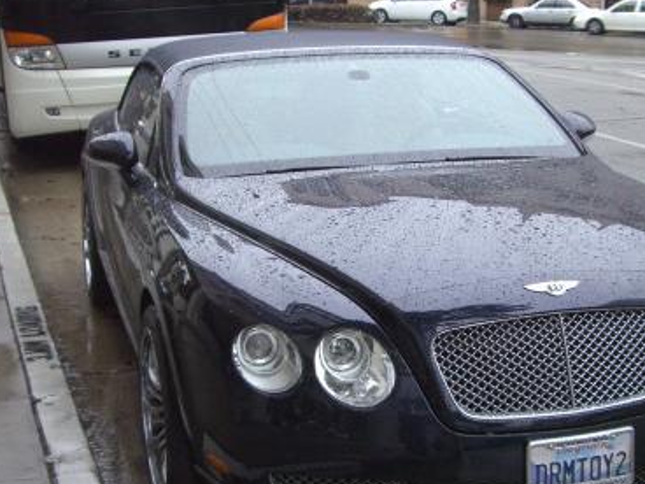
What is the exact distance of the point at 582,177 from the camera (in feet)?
16.0

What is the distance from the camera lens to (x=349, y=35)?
20.0ft

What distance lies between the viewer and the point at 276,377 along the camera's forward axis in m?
3.62

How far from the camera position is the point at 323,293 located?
12.2 feet

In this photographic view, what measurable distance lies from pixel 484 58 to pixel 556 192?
152 cm

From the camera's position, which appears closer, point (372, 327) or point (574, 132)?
point (372, 327)

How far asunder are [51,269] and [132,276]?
11.9 feet

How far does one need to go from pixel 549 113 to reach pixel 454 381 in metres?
2.42

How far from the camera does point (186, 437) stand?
4026mm

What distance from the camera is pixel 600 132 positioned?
50.6ft

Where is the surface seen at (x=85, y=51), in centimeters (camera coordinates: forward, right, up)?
(1212, -224, 179)

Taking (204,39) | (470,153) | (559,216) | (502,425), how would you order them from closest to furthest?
(502,425), (559,216), (470,153), (204,39)

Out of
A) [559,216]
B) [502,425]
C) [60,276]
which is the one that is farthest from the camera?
[60,276]

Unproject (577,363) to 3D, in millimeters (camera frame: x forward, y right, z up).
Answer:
(3624, 748, -357)

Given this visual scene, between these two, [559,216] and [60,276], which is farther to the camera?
[60,276]

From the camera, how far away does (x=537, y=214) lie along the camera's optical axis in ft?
14.1

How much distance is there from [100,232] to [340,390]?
3.26 m

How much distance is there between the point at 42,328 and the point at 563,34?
41.2m

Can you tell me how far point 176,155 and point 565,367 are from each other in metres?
2.02

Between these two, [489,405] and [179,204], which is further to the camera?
[179,204]

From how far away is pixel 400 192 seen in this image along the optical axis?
458 cm

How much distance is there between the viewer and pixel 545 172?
195 inches

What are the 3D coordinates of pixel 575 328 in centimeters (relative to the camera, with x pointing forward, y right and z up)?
(366, 75, -26)
